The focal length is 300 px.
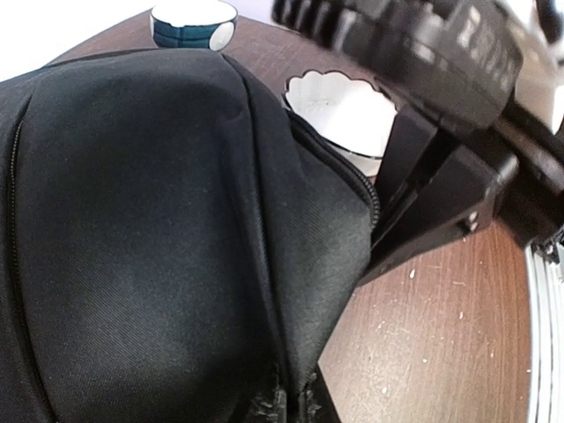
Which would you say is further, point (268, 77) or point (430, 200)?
point (268, 77)

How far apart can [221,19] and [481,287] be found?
0.416 m

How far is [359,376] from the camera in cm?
18.5

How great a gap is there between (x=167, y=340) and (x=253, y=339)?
1.18 inches

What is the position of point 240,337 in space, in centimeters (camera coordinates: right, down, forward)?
(-1.7, 4.1, 9.8)

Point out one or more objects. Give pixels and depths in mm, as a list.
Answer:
- bag (150, 229): 104 mm

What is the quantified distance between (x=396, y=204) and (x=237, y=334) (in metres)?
0.076

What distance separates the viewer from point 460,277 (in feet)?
0.838

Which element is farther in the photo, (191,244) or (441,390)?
(441,390)

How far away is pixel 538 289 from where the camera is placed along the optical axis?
0.278m

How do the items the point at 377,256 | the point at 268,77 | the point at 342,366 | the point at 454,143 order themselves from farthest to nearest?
the point at 268,77
the point at 342,366
the point at 377,256
the point at 454,143

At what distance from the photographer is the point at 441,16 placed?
0.027 m

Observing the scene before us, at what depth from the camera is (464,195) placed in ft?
0.286

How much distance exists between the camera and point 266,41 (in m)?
0.409

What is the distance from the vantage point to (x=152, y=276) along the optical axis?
98mm

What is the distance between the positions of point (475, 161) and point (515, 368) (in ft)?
0.889

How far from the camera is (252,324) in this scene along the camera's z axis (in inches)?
3.86

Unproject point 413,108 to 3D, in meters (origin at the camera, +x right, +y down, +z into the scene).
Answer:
(0.048, -0.043, 0.103)
